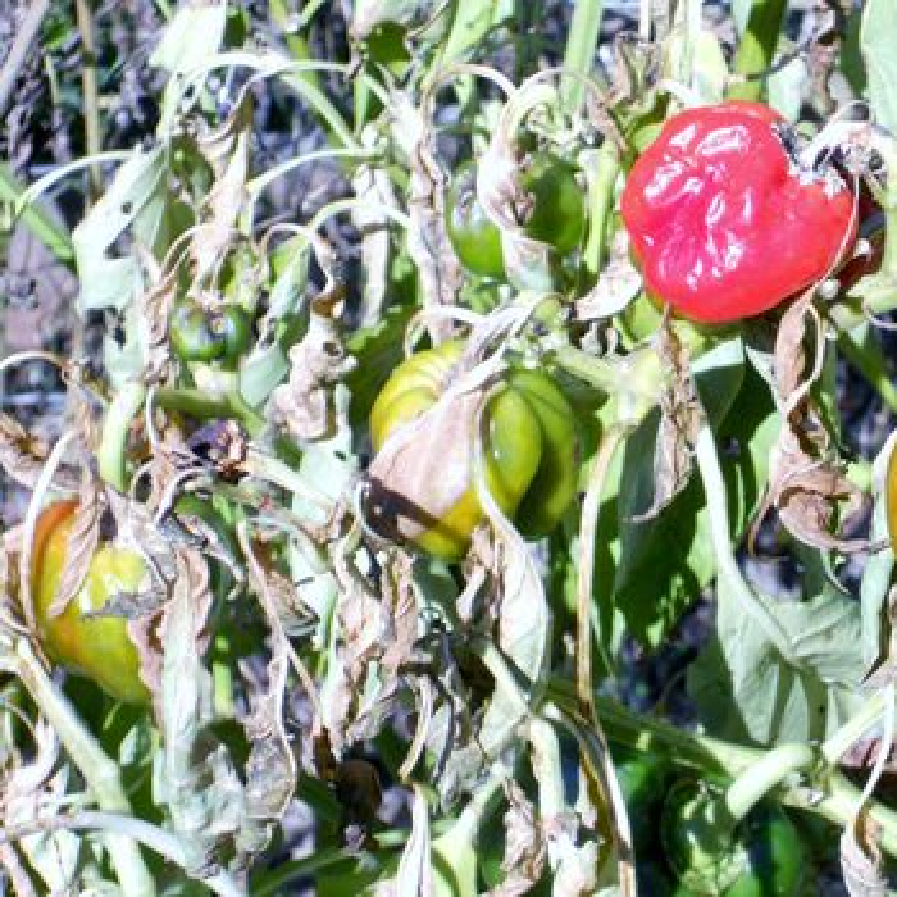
What depth would a depth sensor at the camera report for the point at 403,416? Answer in m. Answer: About 0.892m from the camera.
Which is at less depth: the green leaf at 683,526 or the green pepper at 506,457? Answer: The green pepper, by the look of it.
how far away is the point at 798,326 from the camera in this shot
Answer in m. Answer: It's about 0.871m away.
How far off is the red pepper at 734,213 from whoever took this picture? Answer in m. Answer: 0.876m, roughly.
depth from camera for the dried brown leaf at 808,447
Answer in m. Answer: That's 0.890m.
Please report the distance between the lens and the point at 826,477. Answer in m. Answer: About 0.882m.
